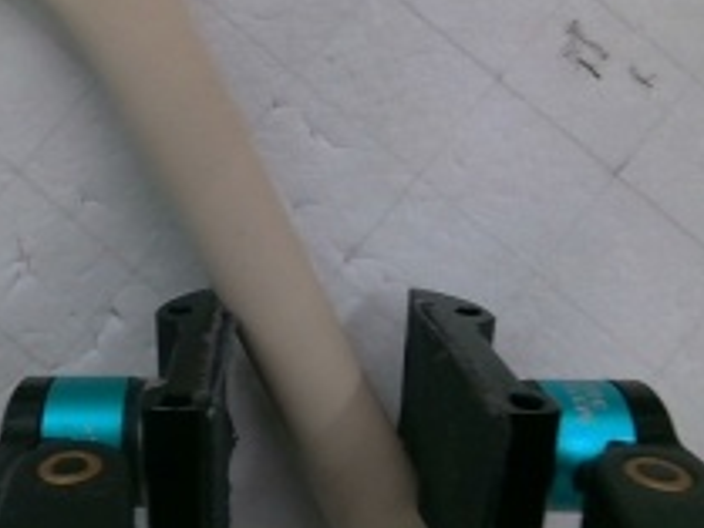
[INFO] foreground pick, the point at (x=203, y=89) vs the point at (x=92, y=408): point at (x=92, y=408)
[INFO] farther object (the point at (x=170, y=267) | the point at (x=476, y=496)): point at (x=170, y=267)
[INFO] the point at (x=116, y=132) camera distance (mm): 110
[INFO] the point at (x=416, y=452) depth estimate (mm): 91
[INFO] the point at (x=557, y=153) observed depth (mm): 119
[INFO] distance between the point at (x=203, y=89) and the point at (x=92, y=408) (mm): 57
